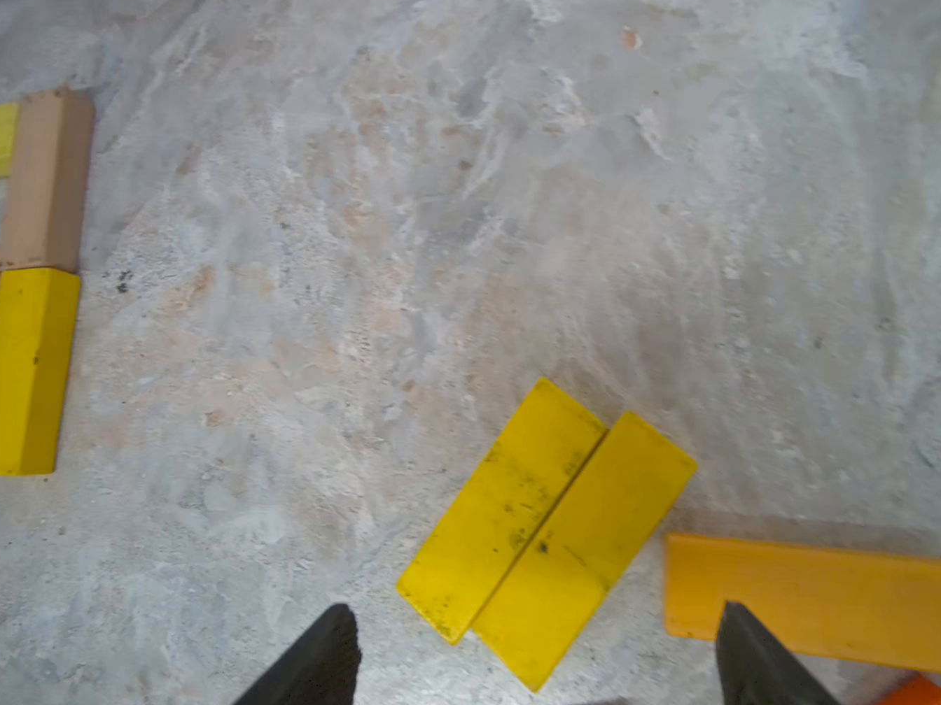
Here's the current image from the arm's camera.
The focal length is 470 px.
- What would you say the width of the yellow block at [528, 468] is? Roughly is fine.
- 3 centimeters
